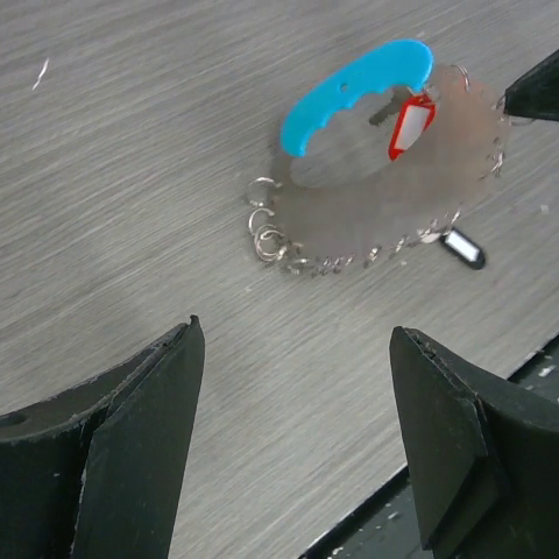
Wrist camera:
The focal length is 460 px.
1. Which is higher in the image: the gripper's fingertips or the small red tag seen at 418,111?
The small red tag seen at 418,111 is higher in the image.
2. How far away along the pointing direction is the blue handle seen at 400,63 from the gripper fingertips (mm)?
Roughly 185 mm.
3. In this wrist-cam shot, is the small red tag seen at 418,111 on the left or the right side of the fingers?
Right, no doubt.
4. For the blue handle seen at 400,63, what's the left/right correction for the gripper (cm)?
5.7 cm to the right.
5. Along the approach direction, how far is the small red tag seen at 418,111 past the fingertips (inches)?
6.4 in ahead.
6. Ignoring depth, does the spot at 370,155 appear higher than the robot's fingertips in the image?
Yes.
